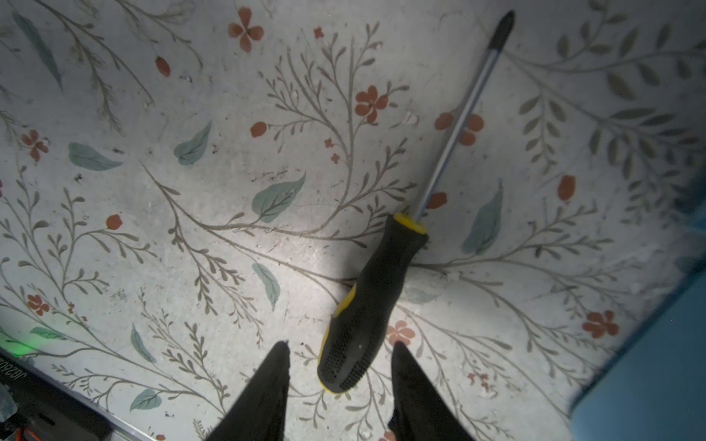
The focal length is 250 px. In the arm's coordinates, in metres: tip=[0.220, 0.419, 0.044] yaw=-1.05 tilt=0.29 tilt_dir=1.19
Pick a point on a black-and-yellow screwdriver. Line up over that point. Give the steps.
Black-and-yellow screwdriver: at (381, 275)
Going straight down, the gripper lands at: (342, 337)
Error right in the image ≈ 0.015 m
Error up in the image ≈ 0.025 m
Image right, in the arm's axes = (cos(yaw), sin(yaw)) = (cos(-1.05), sin(-1.05)) = (0.498, -0.867)
Image up, in the arm's axes = (-sin(yaw), cos(yaw)) = (0.867, 0.498)
Move = error right × image right + error up × image up = 0.015 × (0.498, -0.867) + 0.025 × (0.867, 0.498) = (0.029, -0.001) m
New position = tip + move = (0.220, 0.419) + (0.029, -0.001) = (0.249, 0.418) m
Distance to move = √(0.029² + (-0.001)²) = 0.029 m
Lined up before the move (within 0.02 m)? 0.029 ≥ 0.02, so no
